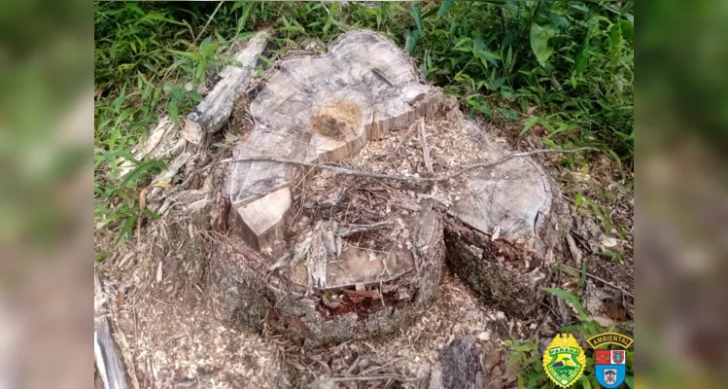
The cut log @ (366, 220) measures 0.9 m across.
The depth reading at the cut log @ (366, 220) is 1.7 m.
